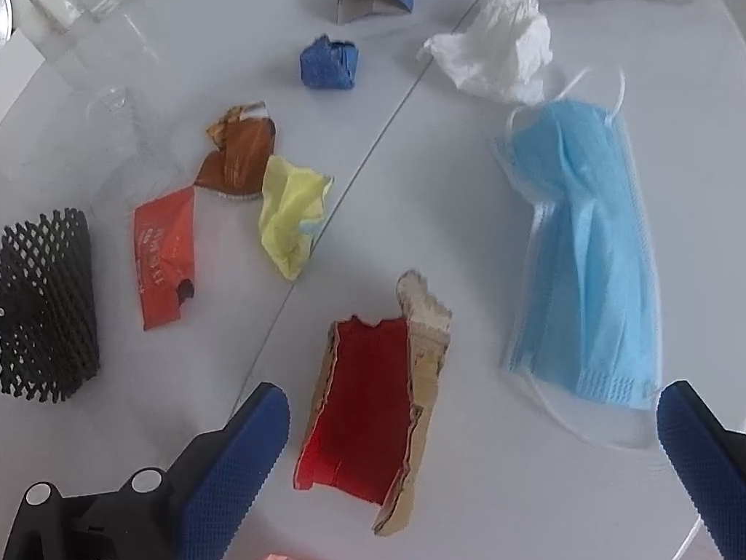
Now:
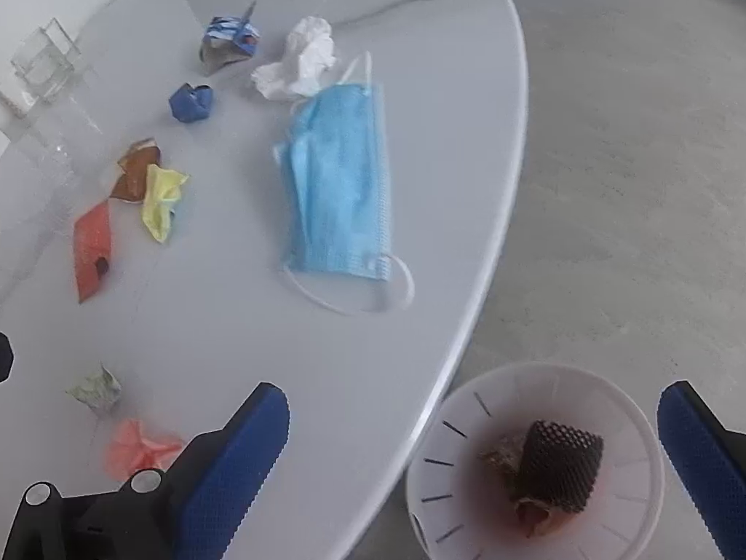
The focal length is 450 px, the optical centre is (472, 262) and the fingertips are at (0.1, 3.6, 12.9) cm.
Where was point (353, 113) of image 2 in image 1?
[614, 162]
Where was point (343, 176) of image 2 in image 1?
[629, 271]
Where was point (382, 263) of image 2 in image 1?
[656, 392]
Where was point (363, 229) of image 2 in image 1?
[645, 348]
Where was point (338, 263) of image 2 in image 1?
[619, 394]
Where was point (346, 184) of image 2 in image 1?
[632, 283]
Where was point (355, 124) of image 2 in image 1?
[621, 182]
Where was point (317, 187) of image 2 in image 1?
[606, 286]
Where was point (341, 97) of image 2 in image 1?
[593, 129]
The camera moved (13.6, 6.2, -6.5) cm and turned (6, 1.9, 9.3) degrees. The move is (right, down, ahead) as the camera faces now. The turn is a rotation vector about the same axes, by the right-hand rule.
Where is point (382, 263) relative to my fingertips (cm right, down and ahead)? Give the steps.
Match in image 1: (656, 392)
Lens distortion: large, but it mostly cancels out here
Without the rotation = (656, 392) rotated by (-6, -1.9, -9.3) degrees = (667, 411)
Shift in x = 667 - 382 = 285 px
Pixels from centre = 667 - 472 = 195 px
Depth = (focal length * move right - pixels from centre * move ahead) / shift = (450 * 13.6 - 195 * (-6.5)) / 285 = (6120 - (-1267.5)) / 285 = 7387.5 / 285 = 25.9 cm
Right of the camera = (x - centre x) * depth / focal length = (382 - 472) * 25.9 / 450 = -5.2 cm
Down from the camera = (y - centre y) * depth / focal length = (263 - 262) * 25.9 / 450 = 0.1 cm
Offset = (right, down, depth) - fingertips = (-5.2, 0.1, 25.9) - (0.1, 3.6, 12.9) = (-5.3, -3.5, 13.0) cm
Between the fingers? no
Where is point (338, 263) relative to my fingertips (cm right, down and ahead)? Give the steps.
Match in image 1: (619, 394)
Lens distortion: small
Without the rotation = (619, 394) rotated by (-6, -1.9, -9.3) degrees = (631, 420)
Shift in x = 631 - 338 = 293 px
Pixels from centre = 631 - 472 = 159 px
Depth = (focal length * move right - pixels from centre * move ahead) / shift = (450 * 13.6 - 159 * (-6.5)) / 293 = (6120 - (-1033.5)) / 293 = 7153.5 / 293 = 24.4 cm
Right of the camera ≈ -7.5 cm
Down from the camera ≈ 0.1 cm
Offset = (right, down, depth) - fingertips = (-7.5, 0.1, 24.4) - (0.1, 3.6, 12.9) = (-7.6, -3.5, 11.5) cm
Between the fingers? no
